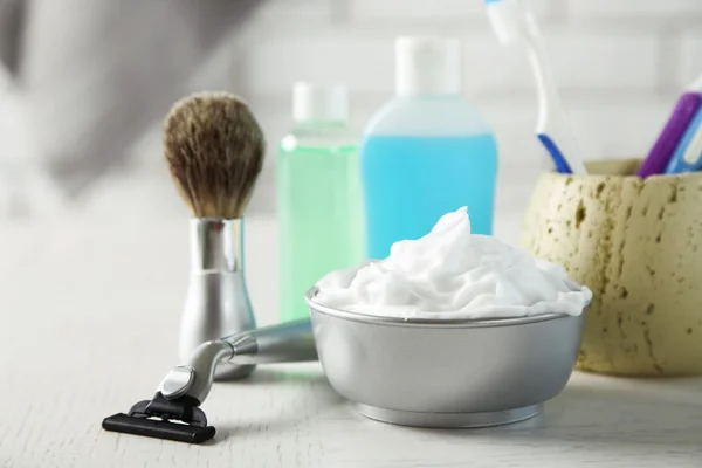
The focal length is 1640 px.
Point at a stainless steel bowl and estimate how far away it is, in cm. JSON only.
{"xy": [446, 365], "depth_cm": 62.7}
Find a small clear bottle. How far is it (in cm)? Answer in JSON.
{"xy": [317, 195], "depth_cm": 79.3}
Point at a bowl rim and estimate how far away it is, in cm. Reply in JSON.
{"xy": [431, 321], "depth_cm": 62.3}
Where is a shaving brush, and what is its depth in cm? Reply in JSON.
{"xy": [215, 210], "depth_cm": 72.1}
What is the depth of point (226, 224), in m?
0.721
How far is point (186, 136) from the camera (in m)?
0.707
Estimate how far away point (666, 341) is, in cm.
70.5
